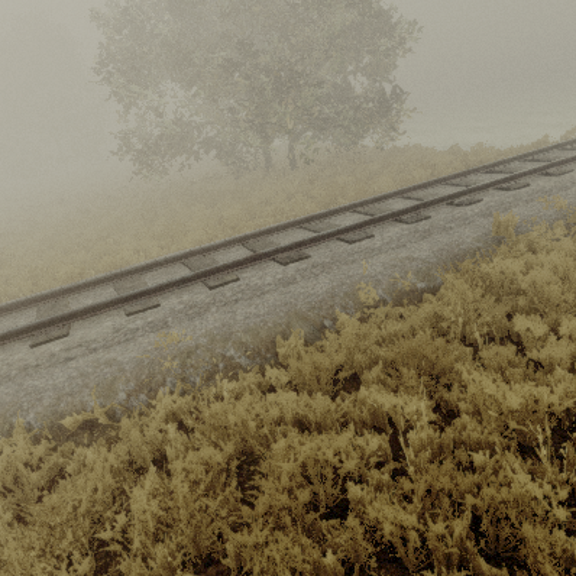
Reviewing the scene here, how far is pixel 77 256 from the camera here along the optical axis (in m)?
12.5

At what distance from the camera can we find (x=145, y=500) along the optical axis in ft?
11.8

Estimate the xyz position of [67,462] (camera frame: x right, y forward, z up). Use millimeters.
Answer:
(-2398, 4992, -1884)

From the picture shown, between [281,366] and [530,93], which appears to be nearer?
[281,366]

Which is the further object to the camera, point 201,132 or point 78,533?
point 201,132

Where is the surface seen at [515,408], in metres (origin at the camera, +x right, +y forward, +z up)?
(1.98, 4.12, -1.05)

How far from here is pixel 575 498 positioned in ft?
12.5

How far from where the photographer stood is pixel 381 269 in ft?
25.1

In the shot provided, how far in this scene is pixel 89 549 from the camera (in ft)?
13.5

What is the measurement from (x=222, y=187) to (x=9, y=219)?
10974mm

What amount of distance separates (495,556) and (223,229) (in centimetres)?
1033

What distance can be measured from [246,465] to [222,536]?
823 mm

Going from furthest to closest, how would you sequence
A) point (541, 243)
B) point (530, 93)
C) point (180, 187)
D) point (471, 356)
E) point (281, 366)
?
point (530, 93), point (180, 187), point (541, 243), point (281, 366), point (471, 356)

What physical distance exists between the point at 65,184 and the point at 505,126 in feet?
112

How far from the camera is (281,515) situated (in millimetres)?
3484

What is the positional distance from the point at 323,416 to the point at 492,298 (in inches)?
116

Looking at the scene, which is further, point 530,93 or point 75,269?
point 530,93

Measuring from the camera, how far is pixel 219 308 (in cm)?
725

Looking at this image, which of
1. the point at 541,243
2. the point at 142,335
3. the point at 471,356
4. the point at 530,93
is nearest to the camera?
the point at 471,356

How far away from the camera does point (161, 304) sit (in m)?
7.45

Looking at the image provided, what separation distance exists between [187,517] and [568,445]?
3169 mm

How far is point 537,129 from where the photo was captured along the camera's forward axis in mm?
24858

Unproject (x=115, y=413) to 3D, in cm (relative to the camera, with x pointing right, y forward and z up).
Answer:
(-212, 562, -152)
